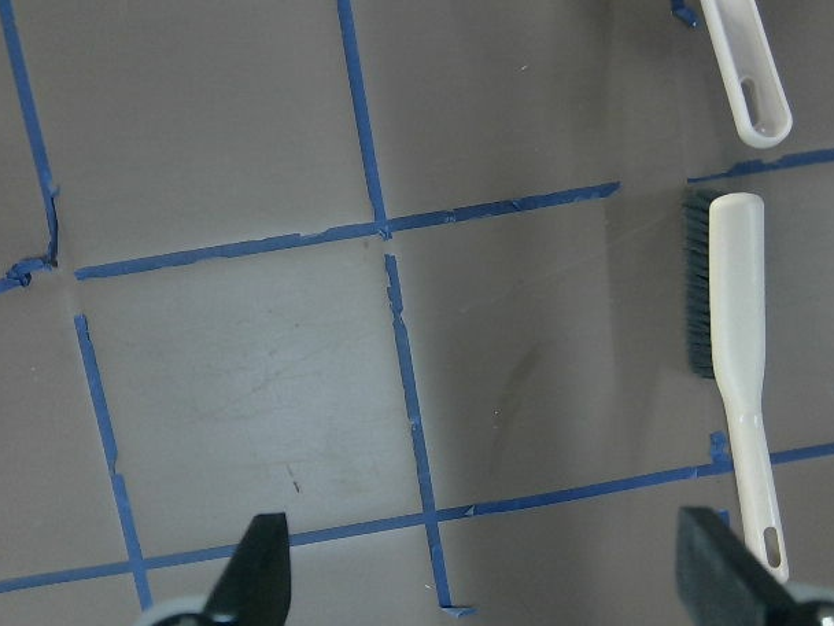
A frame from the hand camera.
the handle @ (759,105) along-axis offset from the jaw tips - 27.4cm
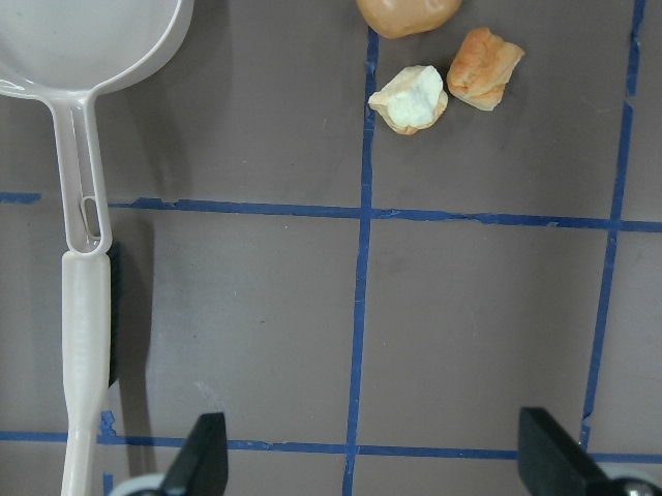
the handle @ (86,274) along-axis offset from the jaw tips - 24.5cm
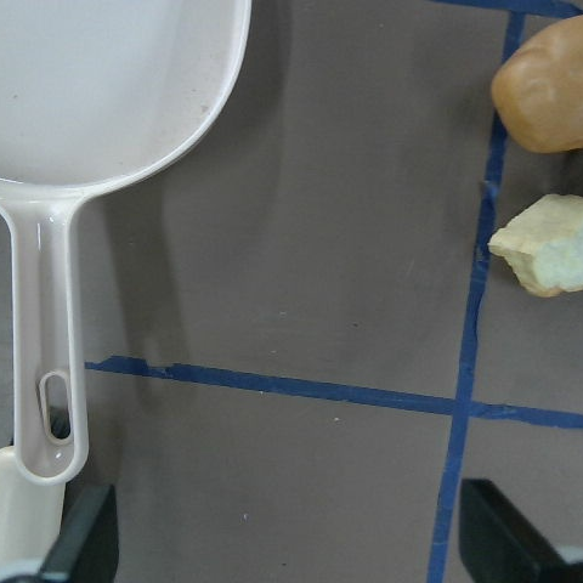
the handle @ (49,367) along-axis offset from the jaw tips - 10.3cm
